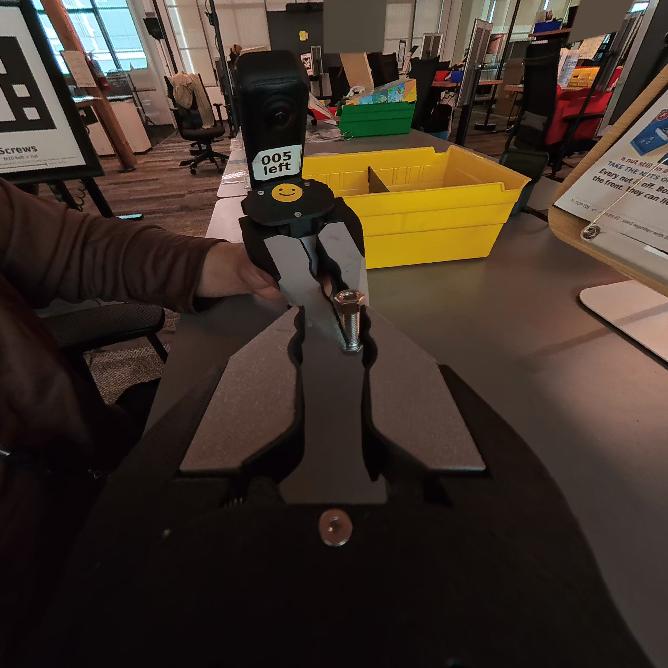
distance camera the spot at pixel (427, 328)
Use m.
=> 0.30 metres.
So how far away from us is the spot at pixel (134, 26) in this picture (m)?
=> 4.70 metres.
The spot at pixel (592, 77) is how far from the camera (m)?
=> 2.09 metres.
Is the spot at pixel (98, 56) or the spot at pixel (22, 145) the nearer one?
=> The spot at pixel (22, 145).
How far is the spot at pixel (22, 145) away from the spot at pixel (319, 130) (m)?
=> 1.06 metres.
